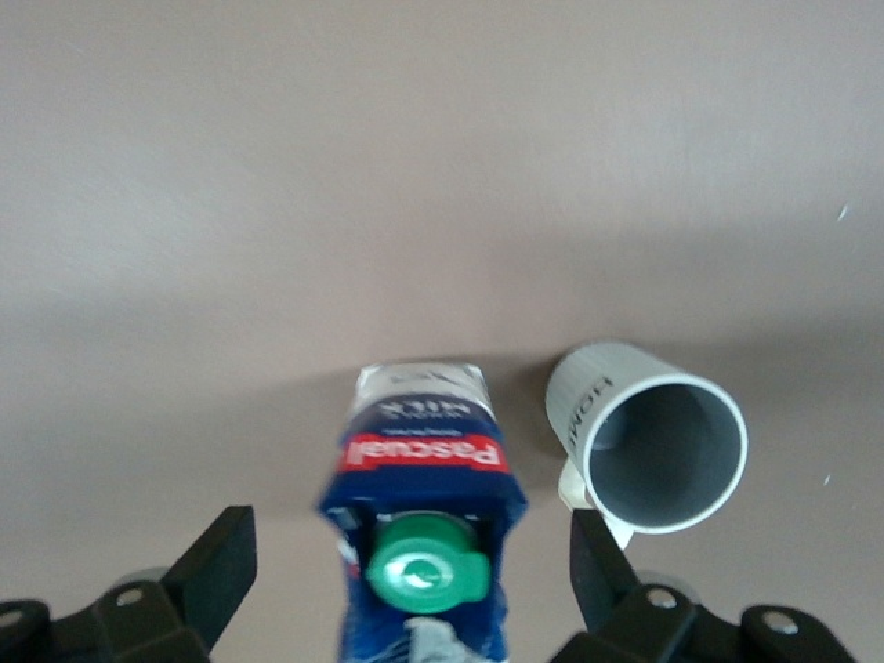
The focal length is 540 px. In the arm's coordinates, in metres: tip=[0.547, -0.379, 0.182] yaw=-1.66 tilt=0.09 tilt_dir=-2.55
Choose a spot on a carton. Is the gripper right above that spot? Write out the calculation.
Carton: pixel (421, 532)
Going straight down, the gripper lands at: (412, 539)
Error right in the picture ≈ 0.002 m
Error up in the picture ≈ 0.006 m
Picture right, in the arm's axes = (cos(yaw), sin(yaw)) = (cos(-1.66), sin(-1.66)) = (-0.089, -0.996)
Picture up, in the arm's axes = (-sin(yaw), cos(yaw)) = (0.996, -0.089)
Move = error right × picture right + error up × picture up = 0.002 × (-0.089, -0.996) + 0.006 × (0.996, -0.089) = (0.006, -0.003) m
Target = tip + move = (0.547, -0.379) + (0.006, -0.003) = (0.553, -0.382) m
Length of the move = √(0.006² + (-0.003)²) = 0.007 m
Lined up (within 0.02 m)? 0.007 < 0.02, so yes
